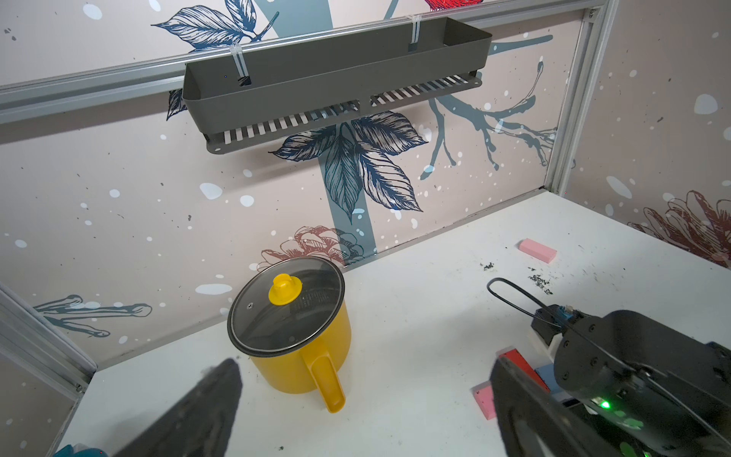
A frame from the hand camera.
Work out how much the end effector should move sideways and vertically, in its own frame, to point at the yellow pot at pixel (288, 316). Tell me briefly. Go 10.3 centimetres to the left and 17.6 centimetres down.
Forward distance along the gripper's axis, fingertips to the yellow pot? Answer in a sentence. For the fingertips to be even with the yellow pot, the arm must advance 19.6 centimetres.
